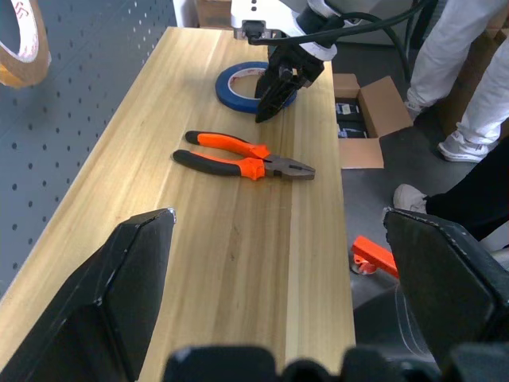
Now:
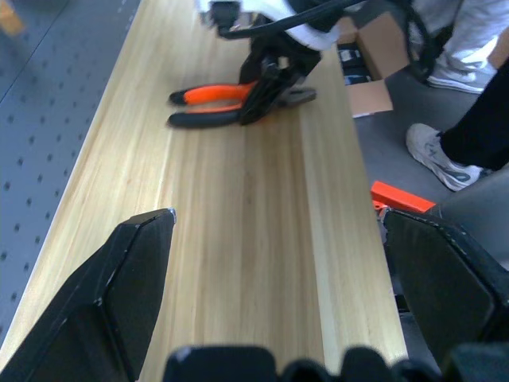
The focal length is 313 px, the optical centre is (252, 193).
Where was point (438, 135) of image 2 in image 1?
[425, 199]
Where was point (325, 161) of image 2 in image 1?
[311, 227]
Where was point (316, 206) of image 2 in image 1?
[295, 272]
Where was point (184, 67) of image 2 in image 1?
[191, 110]
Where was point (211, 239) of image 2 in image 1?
[188, 290]
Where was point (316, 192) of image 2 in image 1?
[298, 258]
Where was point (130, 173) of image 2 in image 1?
[120, 208]
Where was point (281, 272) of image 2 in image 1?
[251, 336]
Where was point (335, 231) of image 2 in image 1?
[310, 301]
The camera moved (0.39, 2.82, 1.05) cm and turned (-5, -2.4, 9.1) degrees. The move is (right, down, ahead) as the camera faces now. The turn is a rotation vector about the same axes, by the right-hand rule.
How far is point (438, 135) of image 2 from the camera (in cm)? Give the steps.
In image 1: (425, 199)
Lens distortion: small
Without the rotation = (425, 199) rotated by (5, 2.4, -9.1) degrees = (440, 142)
Shift in y = 142 - 135 = 7 px, too small to triangulate
Depth by eye ≈ 111.0 cm
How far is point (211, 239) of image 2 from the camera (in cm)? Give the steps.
In image 1: (188, 290)
Lens distortion: small
Without the rotation = (188, 290) rotated by (5, 2.4, -9.1) degrees = (216, 268)
Shift in y = 268 - 239 = 29 px
Pixels from centre = 268 - 193 = 75 px
Depth = (focal length × move down - pixels from centre × move ahead) / shift = (313 × 2.82 - 75 × 1.05) / 29 = (882.66 - 78.75) / 29 = 803.91 / 29 = 27.7 cm
